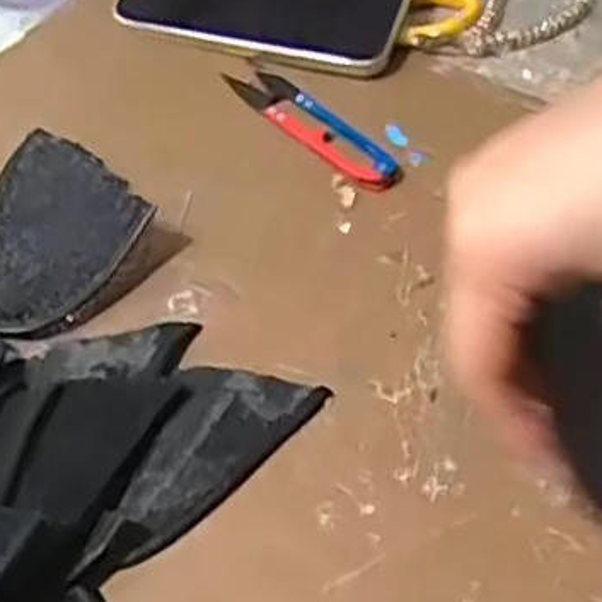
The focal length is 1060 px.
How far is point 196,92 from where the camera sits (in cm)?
55.9

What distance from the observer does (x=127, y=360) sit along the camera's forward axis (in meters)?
0.433

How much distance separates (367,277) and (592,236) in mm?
201

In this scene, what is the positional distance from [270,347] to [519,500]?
12.0 cm

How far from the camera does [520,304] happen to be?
11.30 inches

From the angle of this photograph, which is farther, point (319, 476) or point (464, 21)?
point (464, 21)

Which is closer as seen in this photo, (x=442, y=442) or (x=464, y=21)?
(x=442, y=442)

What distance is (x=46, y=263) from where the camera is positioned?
471mm

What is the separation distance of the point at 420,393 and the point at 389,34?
0.230 meters

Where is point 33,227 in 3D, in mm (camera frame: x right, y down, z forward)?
(-122, -34, 484)

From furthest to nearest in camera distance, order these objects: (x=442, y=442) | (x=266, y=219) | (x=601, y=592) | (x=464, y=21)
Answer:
(x=464, y=21) > (x=266, y=219) > (x=442, y=442) > (x=601, y=592)

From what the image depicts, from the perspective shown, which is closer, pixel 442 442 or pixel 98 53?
pixel 442 442

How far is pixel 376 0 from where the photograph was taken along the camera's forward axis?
56.8cm

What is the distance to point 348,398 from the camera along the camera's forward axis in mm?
425

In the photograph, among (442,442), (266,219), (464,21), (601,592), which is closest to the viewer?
(601,592)

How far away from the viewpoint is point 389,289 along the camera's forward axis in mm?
463

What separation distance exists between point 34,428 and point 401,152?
22.6cm

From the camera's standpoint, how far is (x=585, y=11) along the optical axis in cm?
59.1

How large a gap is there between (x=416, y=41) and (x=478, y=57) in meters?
0.034

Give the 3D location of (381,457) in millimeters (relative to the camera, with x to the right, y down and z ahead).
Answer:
(31, 60, 406)

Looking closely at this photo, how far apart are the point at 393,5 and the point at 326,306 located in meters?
0.201

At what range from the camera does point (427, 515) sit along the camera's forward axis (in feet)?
1.278

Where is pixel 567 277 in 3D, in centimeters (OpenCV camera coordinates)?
(7.1, -0.6, 28.0)
